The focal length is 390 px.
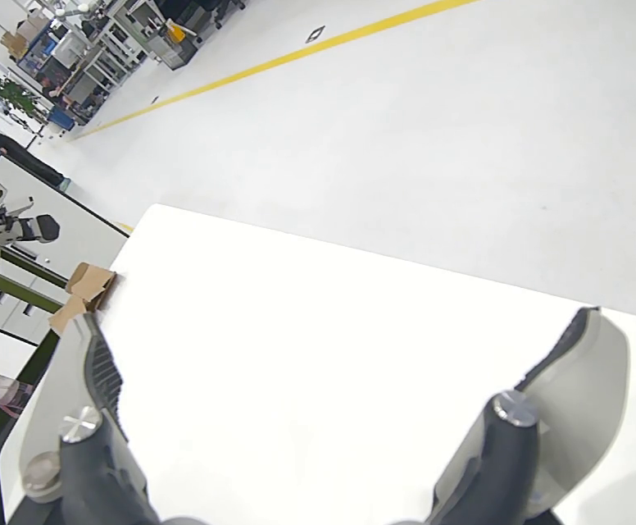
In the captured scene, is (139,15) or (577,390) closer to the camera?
(577,390)

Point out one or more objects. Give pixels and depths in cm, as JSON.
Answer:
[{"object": "carton", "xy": [83, 289], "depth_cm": 73.5}]

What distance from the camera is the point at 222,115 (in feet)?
8.500

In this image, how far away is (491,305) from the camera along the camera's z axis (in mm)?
276

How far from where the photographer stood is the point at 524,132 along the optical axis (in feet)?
3.706

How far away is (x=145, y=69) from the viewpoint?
4.435 metres

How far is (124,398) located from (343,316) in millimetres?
360

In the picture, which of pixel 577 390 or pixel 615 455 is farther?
pixel 615 455

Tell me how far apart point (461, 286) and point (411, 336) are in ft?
0.176

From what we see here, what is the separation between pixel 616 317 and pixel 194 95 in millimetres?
3401

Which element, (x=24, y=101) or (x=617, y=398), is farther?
(x=24, y=101)

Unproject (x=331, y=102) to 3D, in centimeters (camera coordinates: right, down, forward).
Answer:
(6.2, -76.3, 188.4)

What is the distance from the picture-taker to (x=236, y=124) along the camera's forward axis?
7.842ft

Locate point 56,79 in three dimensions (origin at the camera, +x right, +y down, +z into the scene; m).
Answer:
(-2.988, -2.094, 4.395)

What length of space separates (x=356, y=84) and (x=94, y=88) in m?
4.050

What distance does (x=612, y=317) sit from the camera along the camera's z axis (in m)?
0.223

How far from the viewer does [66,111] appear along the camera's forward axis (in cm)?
456.7

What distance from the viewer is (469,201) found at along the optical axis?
1125 mm
